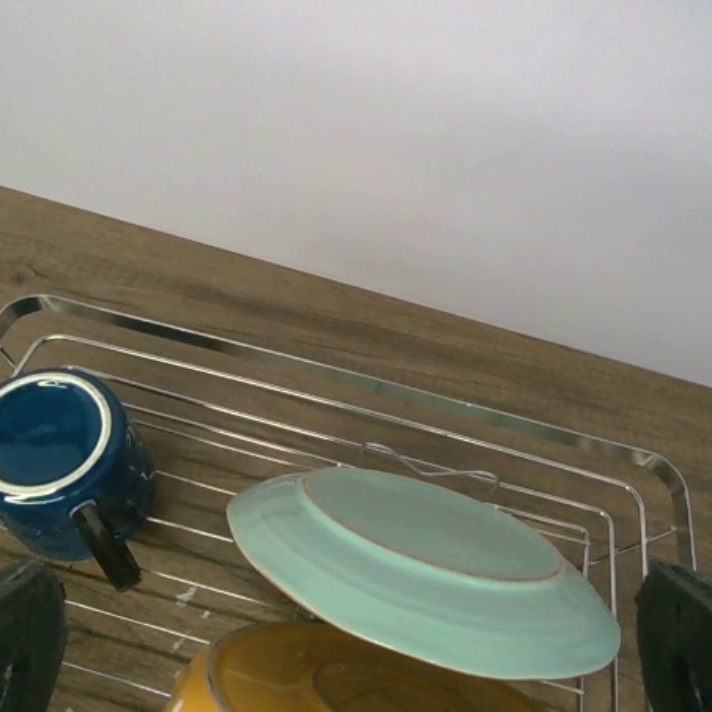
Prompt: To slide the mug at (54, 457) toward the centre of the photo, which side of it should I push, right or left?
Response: Left.

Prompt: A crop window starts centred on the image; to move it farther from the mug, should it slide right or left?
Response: Right.

